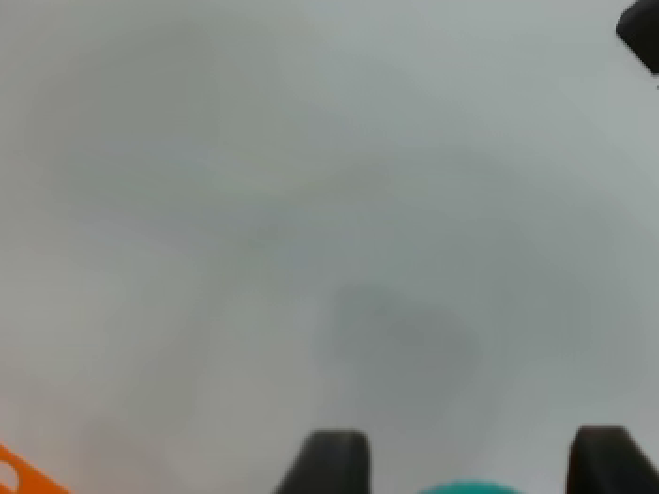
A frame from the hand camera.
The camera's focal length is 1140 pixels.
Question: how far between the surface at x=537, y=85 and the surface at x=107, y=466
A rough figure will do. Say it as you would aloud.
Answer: two hundred seventy-six millimetres

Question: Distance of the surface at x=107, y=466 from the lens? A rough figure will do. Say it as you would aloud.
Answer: four hundred twenty-three millimetres

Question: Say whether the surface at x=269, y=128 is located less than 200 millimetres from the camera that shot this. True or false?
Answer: false

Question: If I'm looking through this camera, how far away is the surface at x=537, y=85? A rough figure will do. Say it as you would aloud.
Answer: five hundred fifty-seven millimetres

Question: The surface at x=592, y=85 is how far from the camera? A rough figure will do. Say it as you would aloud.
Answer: five hundred sixty millimetres

